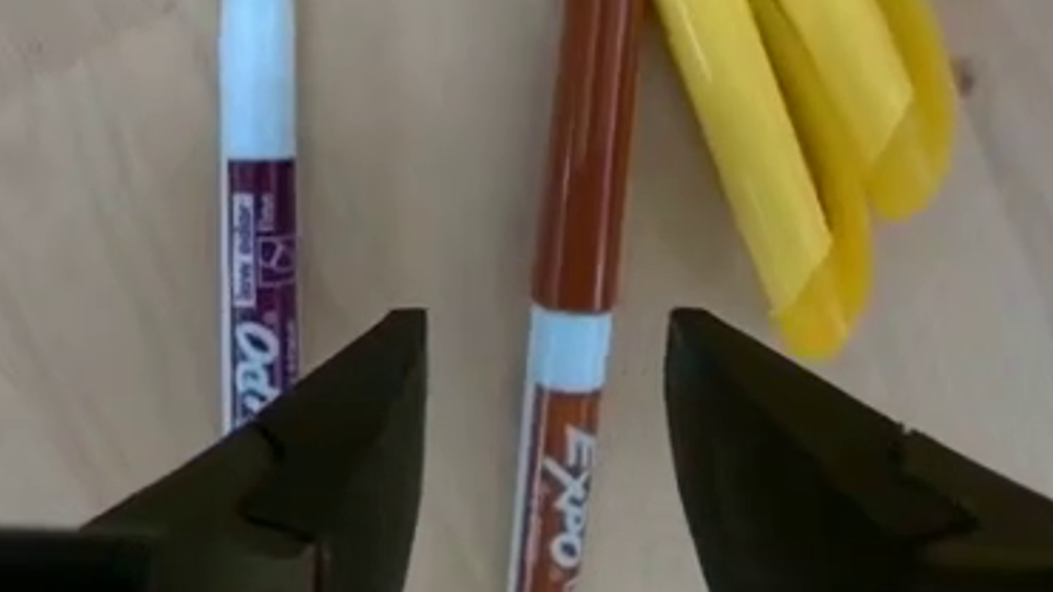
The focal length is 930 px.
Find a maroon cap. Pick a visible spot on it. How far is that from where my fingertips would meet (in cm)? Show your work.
Where the fingertips would meet: at (548, 356), depth ~ 11.0 cm
Maroon cap: at (584, 160), depth ~ 11.7 cm
Ahead = object depth - fingertip depth = 11.7 - 11.0 = 0.7 cm
Right of the fingertips ~ 0.5 cm
Down from the fingertips ~ -2.3 cm
Total distance = sqrt(ahead**2 + right**2 + down**2) = sqrt(0.7**2 + 0.5**2 + (-2.3)**2) = 2.5 cm
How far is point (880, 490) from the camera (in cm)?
6.4
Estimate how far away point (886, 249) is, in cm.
13.1
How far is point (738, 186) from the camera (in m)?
0.120
